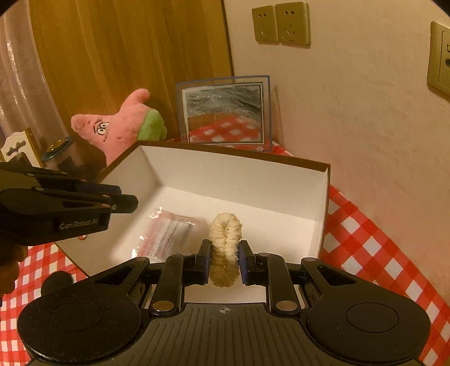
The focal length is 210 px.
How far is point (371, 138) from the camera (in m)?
0.253
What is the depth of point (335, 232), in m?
0.300
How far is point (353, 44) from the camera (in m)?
0.199
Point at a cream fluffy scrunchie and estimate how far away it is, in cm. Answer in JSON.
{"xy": [225, 239], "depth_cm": 13.7}
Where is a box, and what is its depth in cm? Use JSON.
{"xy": [233, 169], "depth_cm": 31.8}
